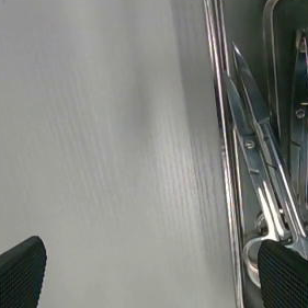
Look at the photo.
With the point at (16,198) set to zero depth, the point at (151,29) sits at -1.7 inches.
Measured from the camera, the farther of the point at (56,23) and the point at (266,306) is the point at (56,23).
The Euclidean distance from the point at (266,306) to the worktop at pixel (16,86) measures 8.5 inches.
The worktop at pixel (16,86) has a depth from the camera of 11.1 inches.
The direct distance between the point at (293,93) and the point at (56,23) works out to 5.9 inches.
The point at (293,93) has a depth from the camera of 10.1 inches.
